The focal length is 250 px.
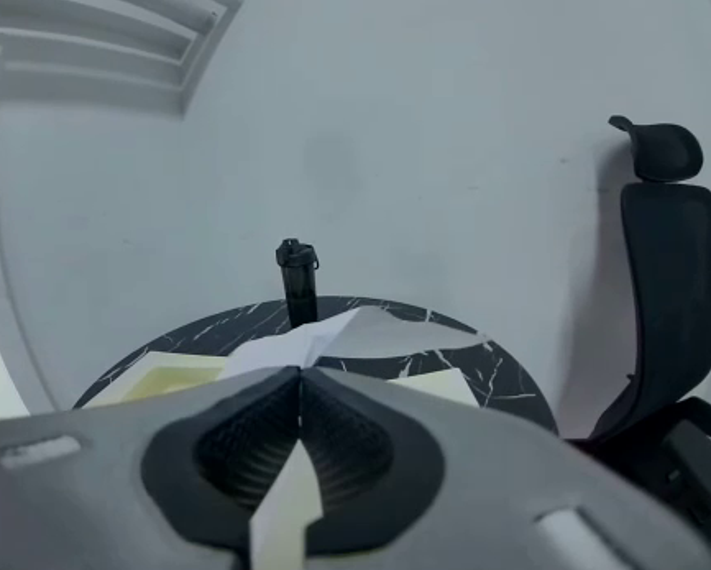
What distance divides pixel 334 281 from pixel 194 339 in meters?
0.538

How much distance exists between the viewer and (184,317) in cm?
116.0

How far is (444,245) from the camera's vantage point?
30.23 inches

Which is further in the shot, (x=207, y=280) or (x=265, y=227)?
(x=207, y=280)

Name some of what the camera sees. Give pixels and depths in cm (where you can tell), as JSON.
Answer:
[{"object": "folder", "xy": [160, 380], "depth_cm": 33.5}, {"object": "sheet", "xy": [324, 335]}]

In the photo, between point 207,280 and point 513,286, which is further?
point 207,280

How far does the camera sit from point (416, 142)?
691 mm

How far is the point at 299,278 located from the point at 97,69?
136.7 centimetres

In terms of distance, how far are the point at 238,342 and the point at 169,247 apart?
2.958ft

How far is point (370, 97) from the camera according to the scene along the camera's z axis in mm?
679

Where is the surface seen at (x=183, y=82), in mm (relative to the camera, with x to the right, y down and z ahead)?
(-913, -1128, 876)

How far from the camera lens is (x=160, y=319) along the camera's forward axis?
3.348 ft

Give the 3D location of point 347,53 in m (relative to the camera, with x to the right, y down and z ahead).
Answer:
(0.018, -0.778, 0.638)

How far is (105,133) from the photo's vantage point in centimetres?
60.6

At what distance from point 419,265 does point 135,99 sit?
149.9 cm

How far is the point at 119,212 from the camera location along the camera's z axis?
0.752m

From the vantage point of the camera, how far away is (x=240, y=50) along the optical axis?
72.7cm
